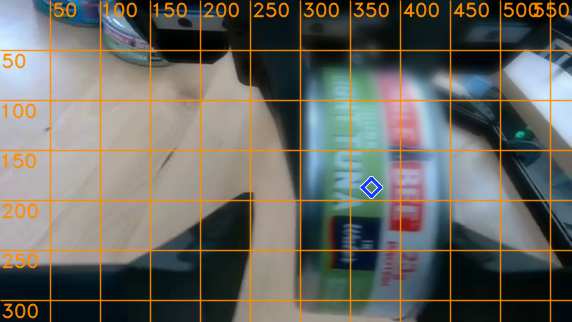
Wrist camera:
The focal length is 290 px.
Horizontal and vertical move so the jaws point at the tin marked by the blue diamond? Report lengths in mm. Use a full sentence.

Along its own axes, the gripper should go toward the tin marked by the blue diamond by 10 mm right and 25 mm up.

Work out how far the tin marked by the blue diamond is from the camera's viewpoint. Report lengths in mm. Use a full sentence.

The distance between the lens and the tin marked by the blue diamond is 71 mm.

